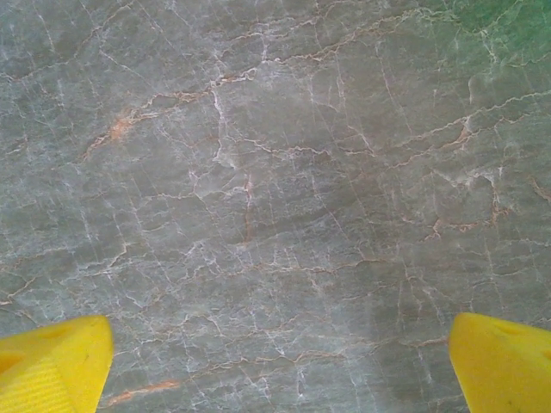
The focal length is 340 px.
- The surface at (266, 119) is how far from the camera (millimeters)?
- 190 mm
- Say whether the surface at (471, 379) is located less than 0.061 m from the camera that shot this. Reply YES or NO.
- NO
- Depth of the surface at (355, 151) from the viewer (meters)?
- 0.187 m
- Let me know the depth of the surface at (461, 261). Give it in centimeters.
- 18.9 cm
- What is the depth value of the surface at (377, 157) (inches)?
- 7.3 in
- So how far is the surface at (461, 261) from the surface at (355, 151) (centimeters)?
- 8.7 cm
